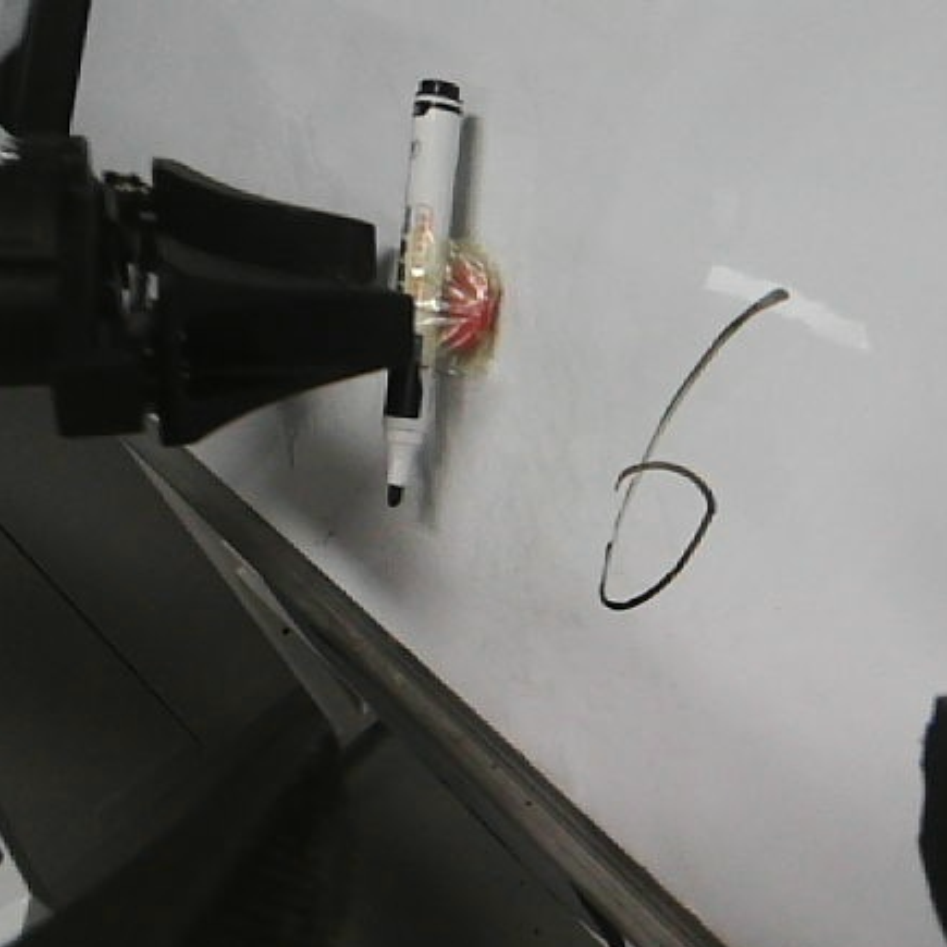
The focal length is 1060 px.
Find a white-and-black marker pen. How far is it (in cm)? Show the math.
Position in the image: (434, 157)
Endpoints: (396, 504), (441, 82)
Span in pixels = √((441 − 396)² + (504 − 82)²) = 424 px
Real span ≈ 13.7 cm
Depth = focal length × real span / span in pixels = 1060 × 13.7 / 424 = 34.2 cm
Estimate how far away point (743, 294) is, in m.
0.286
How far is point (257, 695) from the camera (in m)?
1.508
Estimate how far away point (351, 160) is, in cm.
42.4
